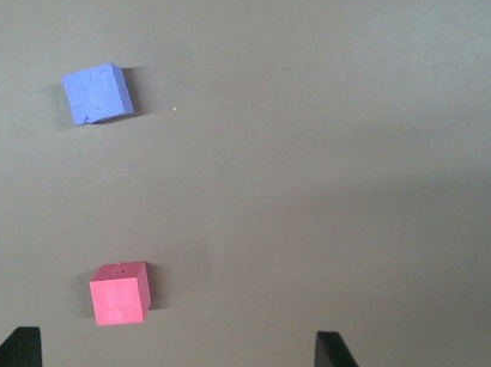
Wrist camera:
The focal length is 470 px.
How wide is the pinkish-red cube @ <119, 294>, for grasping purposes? 0.076 meters.
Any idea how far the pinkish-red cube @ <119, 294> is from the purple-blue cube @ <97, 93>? 0.246 meters.
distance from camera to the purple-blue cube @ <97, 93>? 0.537 meters.
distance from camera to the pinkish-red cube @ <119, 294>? 0.575 meters.
